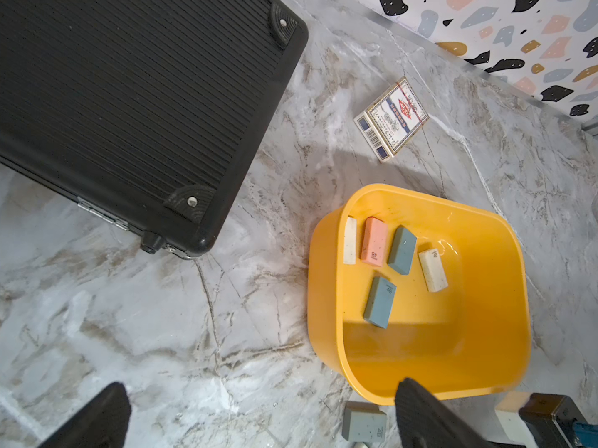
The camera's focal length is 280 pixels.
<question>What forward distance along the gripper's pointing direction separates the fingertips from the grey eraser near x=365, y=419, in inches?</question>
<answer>4.0</answer>
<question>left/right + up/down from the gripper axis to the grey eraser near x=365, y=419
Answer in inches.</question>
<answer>3.8 to the right, 6.9 down</answer>
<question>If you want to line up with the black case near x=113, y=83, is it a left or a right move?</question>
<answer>left</answer>
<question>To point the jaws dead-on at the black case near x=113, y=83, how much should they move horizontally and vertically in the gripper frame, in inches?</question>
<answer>3.6 to the left, 3.5 up</answer>
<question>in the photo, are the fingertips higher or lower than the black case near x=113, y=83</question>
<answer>lower</answer>
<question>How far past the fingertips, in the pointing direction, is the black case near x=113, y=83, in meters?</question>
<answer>0.129</answer>
